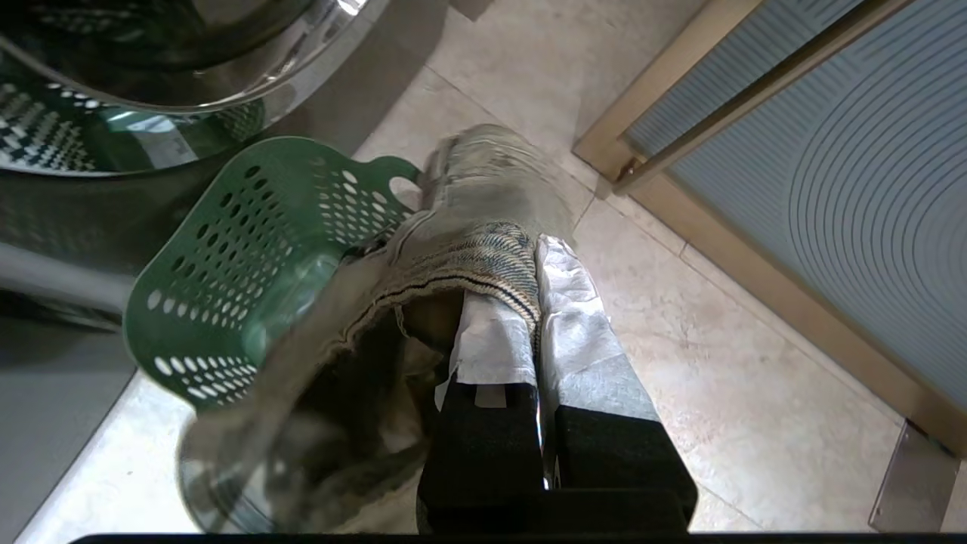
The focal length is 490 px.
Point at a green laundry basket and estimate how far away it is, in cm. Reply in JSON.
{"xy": [293, 202], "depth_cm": 63.2}
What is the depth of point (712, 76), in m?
0.633
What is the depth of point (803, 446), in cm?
95.1
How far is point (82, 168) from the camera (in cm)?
32.4
